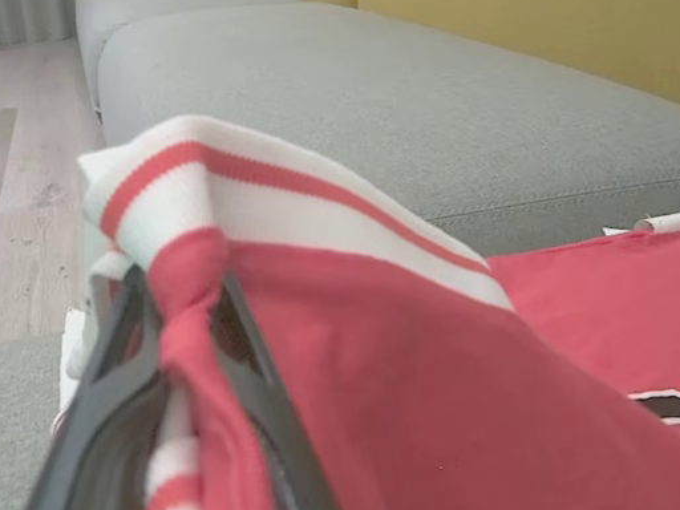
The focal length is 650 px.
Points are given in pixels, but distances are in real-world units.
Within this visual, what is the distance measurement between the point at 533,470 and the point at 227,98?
0.64 meters

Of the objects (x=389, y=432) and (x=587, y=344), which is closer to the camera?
(x=389, y=432)

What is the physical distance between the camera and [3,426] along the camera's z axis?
0.24 m

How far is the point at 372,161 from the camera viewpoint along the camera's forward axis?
0.56 meters

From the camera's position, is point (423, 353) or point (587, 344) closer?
point (423, 353)

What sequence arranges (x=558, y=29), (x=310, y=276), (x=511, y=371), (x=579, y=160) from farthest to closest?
1. (x=558, y=29)
2. (x=579, y=160)
3. (x=511, y=371)
4. (x=310, y=276)

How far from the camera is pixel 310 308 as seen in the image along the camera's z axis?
105 mm

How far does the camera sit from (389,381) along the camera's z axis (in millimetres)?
114

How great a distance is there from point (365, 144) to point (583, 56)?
1.558 ft

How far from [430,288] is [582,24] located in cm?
90.0

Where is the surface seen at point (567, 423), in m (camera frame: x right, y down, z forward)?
(0.040, 0.031, 0.132)

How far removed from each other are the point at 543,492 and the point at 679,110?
0.67 meters

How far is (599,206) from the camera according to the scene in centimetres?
56.9

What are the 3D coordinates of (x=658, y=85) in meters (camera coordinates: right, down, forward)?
(0.352, -0.194, 0.824)

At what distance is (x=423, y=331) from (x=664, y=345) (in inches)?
8.54

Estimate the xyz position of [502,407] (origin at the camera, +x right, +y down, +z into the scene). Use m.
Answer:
(0.028, 0.027, 0.125)

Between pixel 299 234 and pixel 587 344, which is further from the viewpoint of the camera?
pixel 587 344

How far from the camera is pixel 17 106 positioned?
1.97 metres

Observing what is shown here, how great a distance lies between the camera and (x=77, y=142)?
1.65 metres

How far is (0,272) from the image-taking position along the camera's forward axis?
104.2 cm

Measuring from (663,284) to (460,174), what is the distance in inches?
8.76

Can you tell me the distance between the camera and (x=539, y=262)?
0.38 meters

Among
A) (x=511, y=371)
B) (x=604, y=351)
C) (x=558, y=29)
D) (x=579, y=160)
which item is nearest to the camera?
(x=511, y=371)
